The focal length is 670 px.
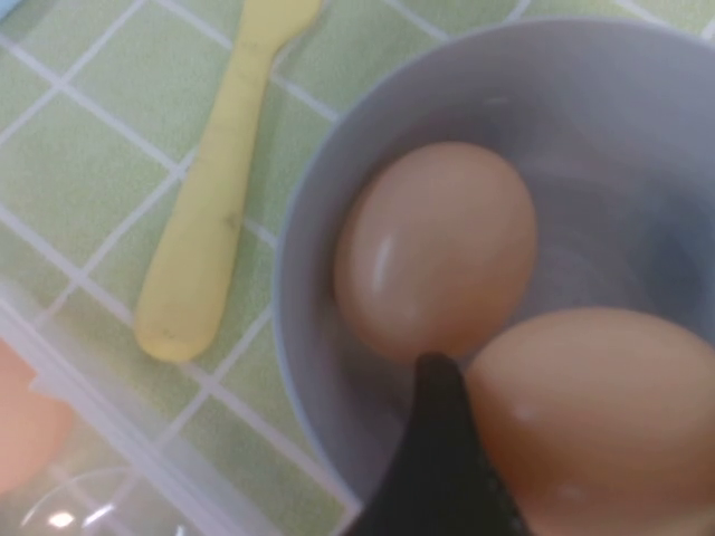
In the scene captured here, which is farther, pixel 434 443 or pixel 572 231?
pixel 572 231

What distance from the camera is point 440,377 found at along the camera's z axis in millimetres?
102

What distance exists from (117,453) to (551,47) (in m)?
0.148

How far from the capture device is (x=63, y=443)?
17.8cm

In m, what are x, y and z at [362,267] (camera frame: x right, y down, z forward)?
(0.003, -0.002, 0.149)

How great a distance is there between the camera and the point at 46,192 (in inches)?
8.22

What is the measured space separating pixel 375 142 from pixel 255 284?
2.35 inches

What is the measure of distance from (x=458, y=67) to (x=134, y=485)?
0.132 metres

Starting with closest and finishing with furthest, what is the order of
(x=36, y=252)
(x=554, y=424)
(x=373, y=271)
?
(x=554, y=424)
(x=373, y=271)
(x=36, y=252)

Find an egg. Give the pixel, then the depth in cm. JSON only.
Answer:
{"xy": [603, 424], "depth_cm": 10.0}

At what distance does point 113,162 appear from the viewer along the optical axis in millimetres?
210

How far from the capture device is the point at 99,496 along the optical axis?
17.8cm

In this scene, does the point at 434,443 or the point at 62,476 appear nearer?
the point at 434,443

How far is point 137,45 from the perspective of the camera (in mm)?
222

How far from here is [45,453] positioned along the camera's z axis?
169mm

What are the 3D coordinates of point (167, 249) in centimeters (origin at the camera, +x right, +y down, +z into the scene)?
(-5.3, -0.8, 19.6)

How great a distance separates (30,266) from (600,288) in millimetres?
162

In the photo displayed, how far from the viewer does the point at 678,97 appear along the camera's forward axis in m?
0.151
